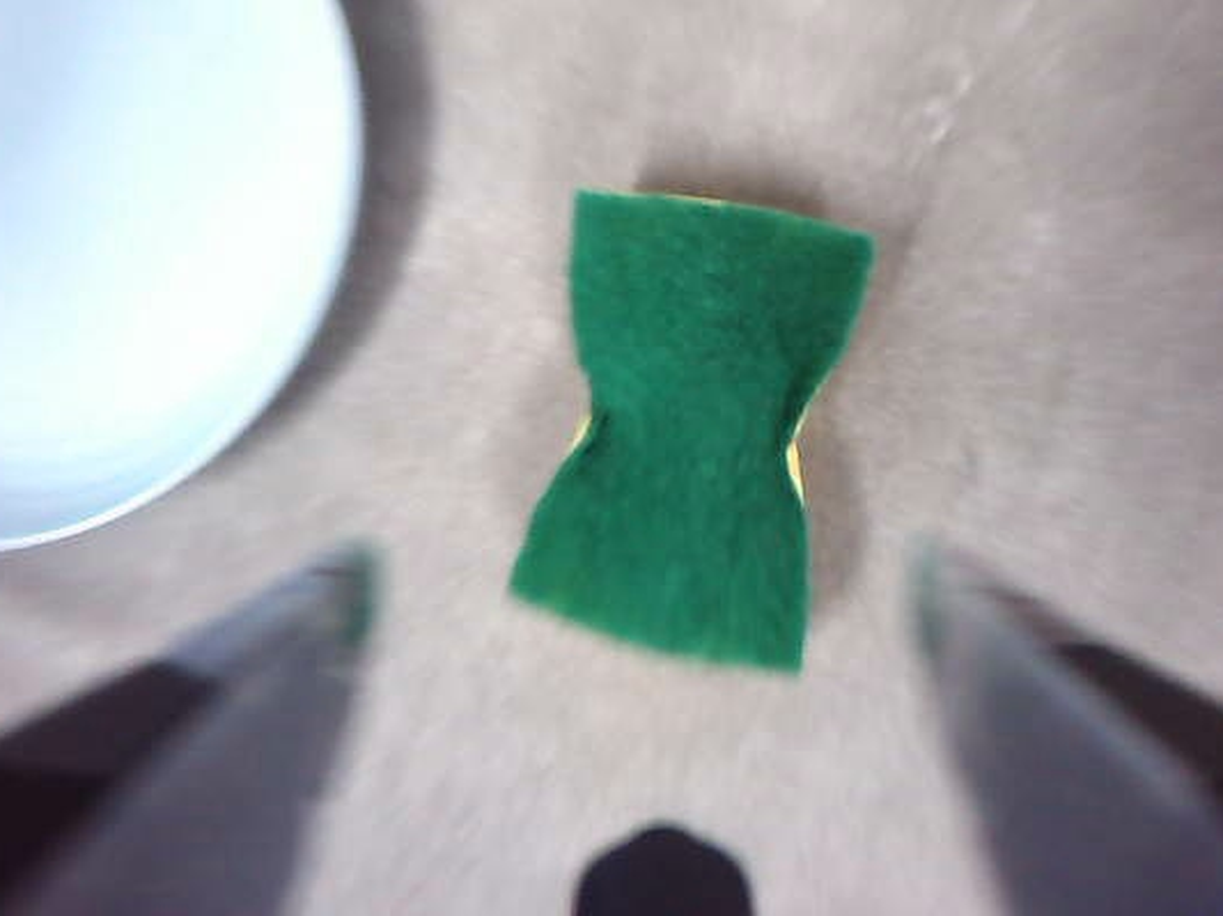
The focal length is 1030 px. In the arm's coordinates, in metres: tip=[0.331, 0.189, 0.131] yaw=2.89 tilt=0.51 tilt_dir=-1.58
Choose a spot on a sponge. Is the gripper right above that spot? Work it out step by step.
Sponge: at (689, 425)
Spot straight below the gripper: (698, 533)
Gap right in the image ≈ -0.002 m
Gap up in the image ≈ 0.023 m
Image right, in the arm's axes = (cos(yaw), sin(yaw)) = (cos(2.89), sin(2.89)) = (-0.969, 0.249)
Image up, in the arm's axes = (-sin(yaw), cos(yaw)) = (-0.249, -0.969)
Move = gap right * image right + gap up * image up = -0.002 * (-0.969, 0.249) + 0.023 * (-0.249, -0.969) = (-0.004, -0.023) m
New position = tip + move = (0.331, 0.189) + (-0.004, -0.023) = (0.327, 0.166) m
Length of the move = sqrt((-0.004)^2 + (-0.023)^2) = 0.023 m
Lined up (within 0.02 m)? 0.023 >= 0.02, so no
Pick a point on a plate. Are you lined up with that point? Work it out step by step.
Plate: at (90, 161)
Spot straight below the gripper: (698, 533)
Gap right in the image ≈ -0.168 m
Gap up in the image ≈ 0.095 m
Image right, in the arm's axes = (cos(yaw), sin(yaw)) = (cos(2.89), sin(2.89)) = (-0.969, 0.249)
Image up, in the arm's axes = (-sin(yaw), cos(yaw)) = (-0.249, -0.969)
Move = gap right * image right + gap up * image up = -0.168 * (-0.969, 0.249) + 0.095 * (-0.249, -0.969) = (0.139, -0.134) m
New position = tip + move = (0.331, 0.189) + (0.139, -0.134) = (0.470, 0.055) m
Length of the move = sqrt(0.139^2 + (-0.134)^2) = 0.193 m
Lined up (within 0.02 m)? 0.193 >= 0.02, so no
